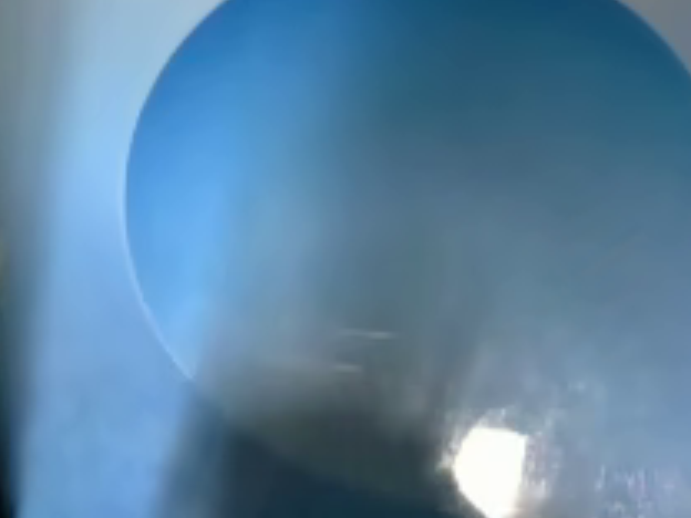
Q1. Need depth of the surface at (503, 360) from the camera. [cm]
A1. 8.3 cm, roughly.

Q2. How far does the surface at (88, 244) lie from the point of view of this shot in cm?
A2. About 8.3 cm from the camera.

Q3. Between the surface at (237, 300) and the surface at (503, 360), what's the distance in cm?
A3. Approximately 2.1 cm.

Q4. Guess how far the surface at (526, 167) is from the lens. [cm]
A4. 7.6 cm or so.

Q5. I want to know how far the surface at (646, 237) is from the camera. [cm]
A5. I'd say 7.7 cm.

